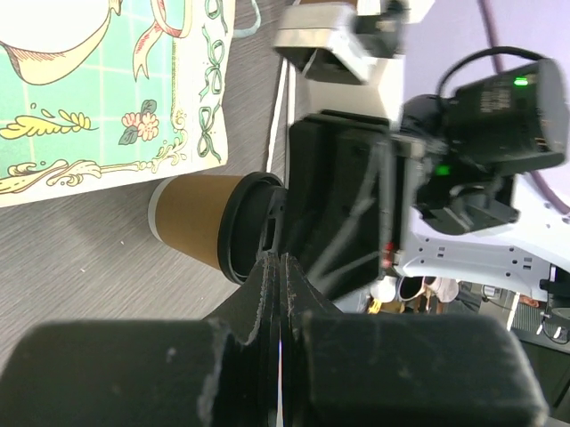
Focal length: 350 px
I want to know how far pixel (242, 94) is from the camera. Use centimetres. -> 36.9 cm.
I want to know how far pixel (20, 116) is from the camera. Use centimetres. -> 10.4 cm.
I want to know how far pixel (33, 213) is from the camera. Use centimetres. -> 20.9 cm.
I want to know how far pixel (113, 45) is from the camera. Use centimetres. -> 12.5 cm.
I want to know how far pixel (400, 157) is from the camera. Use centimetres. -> 19.3 cm.
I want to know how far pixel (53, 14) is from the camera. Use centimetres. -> 10.6 cm.
